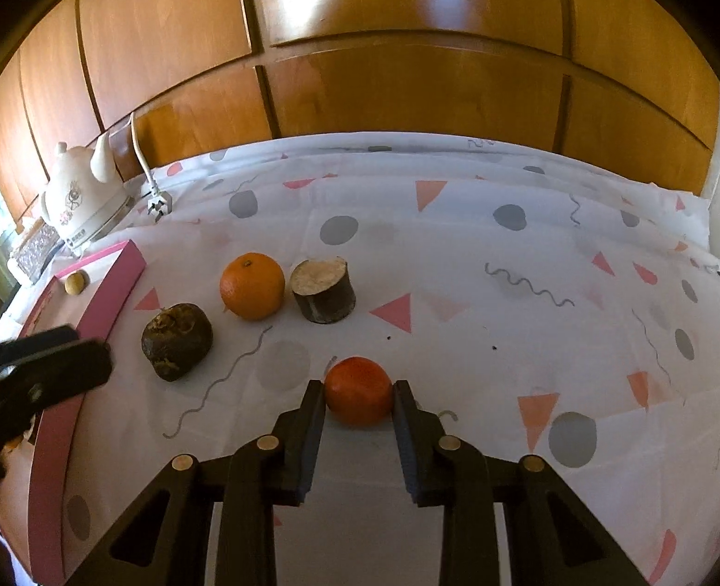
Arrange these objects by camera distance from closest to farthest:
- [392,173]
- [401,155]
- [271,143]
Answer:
[392,173]
[401,155]
[271,143]

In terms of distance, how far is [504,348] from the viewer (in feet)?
0.444

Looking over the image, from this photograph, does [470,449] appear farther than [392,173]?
No

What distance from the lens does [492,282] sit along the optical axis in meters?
0.167

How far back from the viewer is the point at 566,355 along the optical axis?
0.127 m

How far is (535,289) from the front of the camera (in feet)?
0.524

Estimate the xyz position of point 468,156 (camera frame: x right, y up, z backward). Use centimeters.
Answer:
(12.6, 16.1, -29.1)

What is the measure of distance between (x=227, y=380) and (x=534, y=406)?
156 millimetres

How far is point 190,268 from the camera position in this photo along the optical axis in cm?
20.0

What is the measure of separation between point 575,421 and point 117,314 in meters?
0.314

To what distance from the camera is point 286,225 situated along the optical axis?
22.4 cm

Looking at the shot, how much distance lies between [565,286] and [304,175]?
10.45 inches

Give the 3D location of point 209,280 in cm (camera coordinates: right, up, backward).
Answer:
(-11.0, 1.1, -18.9)

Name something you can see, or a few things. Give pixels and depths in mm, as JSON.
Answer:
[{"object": "small red-orange fruit", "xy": [358, 390], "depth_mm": 104}]

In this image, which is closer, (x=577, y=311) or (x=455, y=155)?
(x=577, y=311)

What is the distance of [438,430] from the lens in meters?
0.085

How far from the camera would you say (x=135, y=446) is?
102mm

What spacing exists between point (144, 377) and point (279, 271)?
0.110 metres
